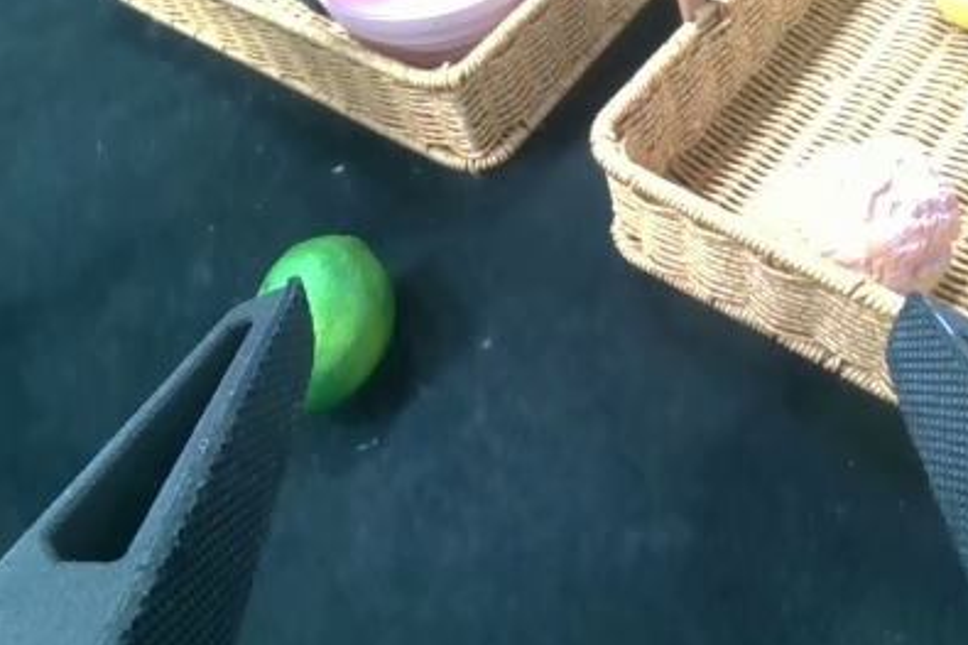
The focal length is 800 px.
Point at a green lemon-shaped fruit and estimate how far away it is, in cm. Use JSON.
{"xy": [346, 285], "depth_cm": 34.7}
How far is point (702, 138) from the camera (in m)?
0.403
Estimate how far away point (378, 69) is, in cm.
40.0
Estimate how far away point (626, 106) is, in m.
0.343
